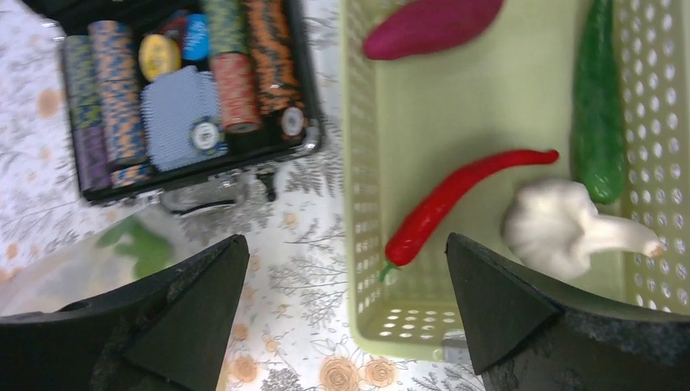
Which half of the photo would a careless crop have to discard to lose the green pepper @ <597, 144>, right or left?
right
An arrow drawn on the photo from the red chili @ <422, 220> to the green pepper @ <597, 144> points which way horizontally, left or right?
right
